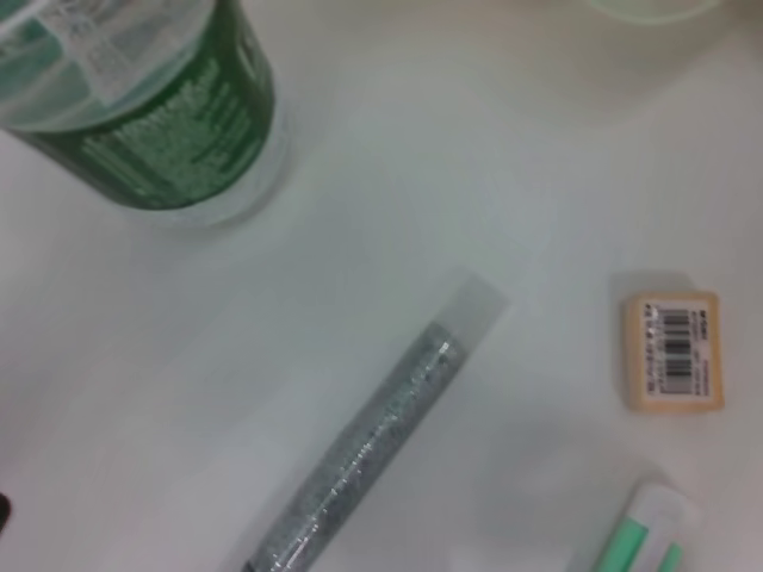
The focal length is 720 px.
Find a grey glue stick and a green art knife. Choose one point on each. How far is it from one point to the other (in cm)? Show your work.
Grey glue stick: pixel (359, 453), depth ≈ 19.1 cm
Green art knife: pixel (631, 536), depth ≈ 19.0 cm
Offset in the image plane ≈ 7.4 cm
Depth offset = 19.1 − 19.0 = 0.1 cm
Straight-line distance = √(offset in the image plane² + depth offset²) = √(7.4² + 0.1²) = 7.4 cm
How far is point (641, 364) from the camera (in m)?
0.19
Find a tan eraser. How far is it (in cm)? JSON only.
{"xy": [670, 352], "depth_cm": 18.9}
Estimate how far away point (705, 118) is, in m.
0.21
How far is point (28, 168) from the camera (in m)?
0.22
